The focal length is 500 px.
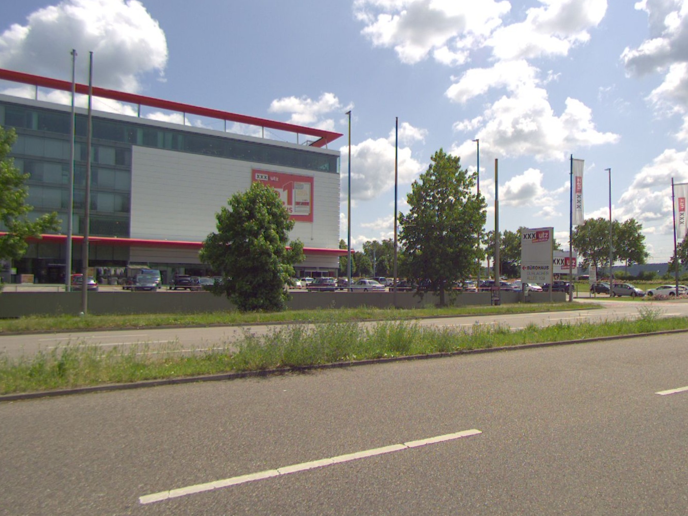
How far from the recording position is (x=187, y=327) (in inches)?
694

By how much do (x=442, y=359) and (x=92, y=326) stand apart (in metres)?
14.8

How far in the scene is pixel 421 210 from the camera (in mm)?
32271

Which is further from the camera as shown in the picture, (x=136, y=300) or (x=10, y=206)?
(x=136, y=300)

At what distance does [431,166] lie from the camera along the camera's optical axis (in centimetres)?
3252

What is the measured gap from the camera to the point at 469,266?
3122 cm

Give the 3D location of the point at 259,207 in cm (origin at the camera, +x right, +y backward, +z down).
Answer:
(-422, -2605, -243)

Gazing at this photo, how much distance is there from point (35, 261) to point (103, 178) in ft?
47.4

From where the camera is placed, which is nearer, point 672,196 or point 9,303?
point 9,303

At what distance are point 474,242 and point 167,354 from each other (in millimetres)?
29204

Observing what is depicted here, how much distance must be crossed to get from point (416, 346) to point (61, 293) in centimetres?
2550

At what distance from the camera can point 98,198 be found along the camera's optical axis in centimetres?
7786

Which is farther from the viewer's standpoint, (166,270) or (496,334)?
(166,270)

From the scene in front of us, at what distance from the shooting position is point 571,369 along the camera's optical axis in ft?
24.2

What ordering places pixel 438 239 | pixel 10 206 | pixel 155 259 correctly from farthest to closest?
pixel 155 259
pixel 438 239
pixel 10 206

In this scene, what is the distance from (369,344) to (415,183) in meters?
25.6

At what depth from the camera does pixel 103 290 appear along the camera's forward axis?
29380 millimetres

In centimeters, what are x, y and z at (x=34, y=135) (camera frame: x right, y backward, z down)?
(-4280, -7451, -1634)

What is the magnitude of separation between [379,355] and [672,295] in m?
44.2

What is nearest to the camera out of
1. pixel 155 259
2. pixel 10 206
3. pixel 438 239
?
pixel 10 206

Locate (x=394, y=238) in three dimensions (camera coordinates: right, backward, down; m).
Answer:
(3.13, -30.69, -1.18)

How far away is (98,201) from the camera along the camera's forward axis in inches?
3063

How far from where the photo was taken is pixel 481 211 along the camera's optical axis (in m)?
31.6
